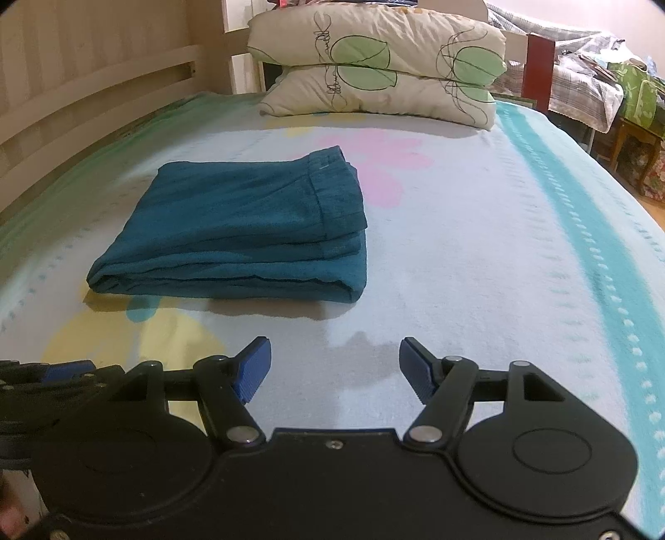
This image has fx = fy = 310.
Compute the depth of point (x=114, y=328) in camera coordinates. Estimated at 0.227 m.
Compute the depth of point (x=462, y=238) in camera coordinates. Estimated at 0.295 m.
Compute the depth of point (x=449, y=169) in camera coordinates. Estimated at 0.417 m.
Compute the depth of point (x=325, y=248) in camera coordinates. Estimated at 0.232 m.
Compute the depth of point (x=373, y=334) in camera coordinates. Estimated at 0.216 m.
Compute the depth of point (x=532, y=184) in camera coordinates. Estimated at 0.384 m.
